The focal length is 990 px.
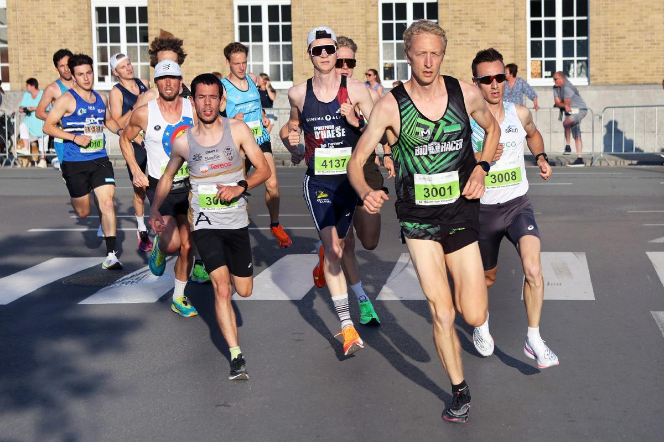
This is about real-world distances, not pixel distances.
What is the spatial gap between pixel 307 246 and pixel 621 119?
14949 mm

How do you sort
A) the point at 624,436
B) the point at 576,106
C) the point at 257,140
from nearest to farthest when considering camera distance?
the point at 624,436 → the point at 257,140 → the point at 576,106

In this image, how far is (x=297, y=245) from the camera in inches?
443

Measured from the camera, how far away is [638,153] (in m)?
22.4

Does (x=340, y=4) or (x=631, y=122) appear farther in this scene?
(x=340, y=4)

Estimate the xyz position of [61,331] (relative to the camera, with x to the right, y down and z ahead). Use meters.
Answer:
(-2.00, 0.82, 7.32)

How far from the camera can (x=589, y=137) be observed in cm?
2361

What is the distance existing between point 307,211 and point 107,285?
576cm

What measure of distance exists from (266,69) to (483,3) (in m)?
6.65

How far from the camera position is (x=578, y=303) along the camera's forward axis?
7812 millimetres

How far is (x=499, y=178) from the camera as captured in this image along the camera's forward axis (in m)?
6.61

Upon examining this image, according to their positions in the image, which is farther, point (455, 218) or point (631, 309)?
point (631, 309)

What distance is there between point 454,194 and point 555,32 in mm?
24211

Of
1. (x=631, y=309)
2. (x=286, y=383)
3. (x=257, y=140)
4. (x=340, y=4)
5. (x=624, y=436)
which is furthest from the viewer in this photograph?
(x=340, y=4)

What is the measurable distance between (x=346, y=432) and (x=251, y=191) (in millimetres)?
13029

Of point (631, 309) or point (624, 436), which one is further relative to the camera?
point (631, 309)

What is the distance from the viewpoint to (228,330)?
6125 millimetres

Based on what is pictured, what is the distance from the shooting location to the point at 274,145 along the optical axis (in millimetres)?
27109

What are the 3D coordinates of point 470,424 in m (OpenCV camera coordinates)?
(0.70, 1.03, 5.02)

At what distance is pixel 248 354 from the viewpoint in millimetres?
6562

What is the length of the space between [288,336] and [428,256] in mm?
2049

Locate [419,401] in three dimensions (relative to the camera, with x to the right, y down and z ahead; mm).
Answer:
(477, 988, 5410)

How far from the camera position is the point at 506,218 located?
21.4ft
